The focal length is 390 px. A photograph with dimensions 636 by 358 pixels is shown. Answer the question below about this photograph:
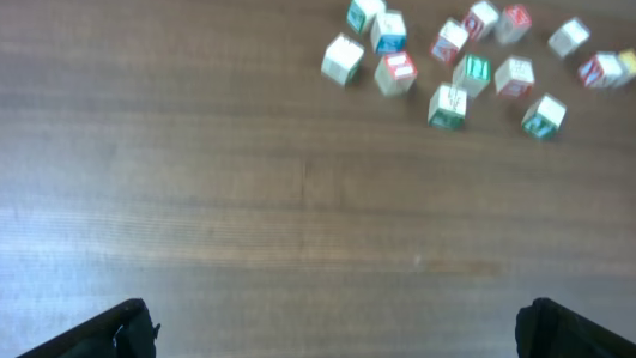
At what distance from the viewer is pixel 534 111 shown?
1.364 feet

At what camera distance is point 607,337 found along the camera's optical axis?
6.8 centimetres

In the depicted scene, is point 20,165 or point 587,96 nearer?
point 20,165

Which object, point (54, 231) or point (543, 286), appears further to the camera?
point (543, 286)

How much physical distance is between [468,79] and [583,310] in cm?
25.9

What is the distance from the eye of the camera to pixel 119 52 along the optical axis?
38.2 cm

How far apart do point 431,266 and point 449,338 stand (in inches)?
2.42

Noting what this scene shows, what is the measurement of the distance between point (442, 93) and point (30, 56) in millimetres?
388

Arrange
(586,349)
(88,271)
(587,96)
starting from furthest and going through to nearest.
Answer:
(587,96) → (88,271) → (586,349)

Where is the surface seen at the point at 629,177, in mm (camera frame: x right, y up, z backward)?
(367, 2, -432)

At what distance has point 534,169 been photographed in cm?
41.1

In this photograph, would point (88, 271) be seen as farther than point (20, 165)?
No

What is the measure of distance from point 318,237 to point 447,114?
0.18m

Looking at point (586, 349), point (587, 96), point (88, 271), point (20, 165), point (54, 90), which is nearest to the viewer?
point (586, 349)

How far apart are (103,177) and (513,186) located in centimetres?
38.7

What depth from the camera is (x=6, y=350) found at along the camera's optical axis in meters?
0.27

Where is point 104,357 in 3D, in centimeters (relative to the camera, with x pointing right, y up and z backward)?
(-4.3, -3.6, -8.0)

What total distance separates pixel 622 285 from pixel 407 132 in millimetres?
267

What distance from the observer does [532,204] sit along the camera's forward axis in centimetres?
39.2

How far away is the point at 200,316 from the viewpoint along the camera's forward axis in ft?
0.97

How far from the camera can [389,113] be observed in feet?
1.34

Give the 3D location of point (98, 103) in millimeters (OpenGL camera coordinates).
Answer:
(-194, 67, -356)

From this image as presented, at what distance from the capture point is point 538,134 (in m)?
0.43
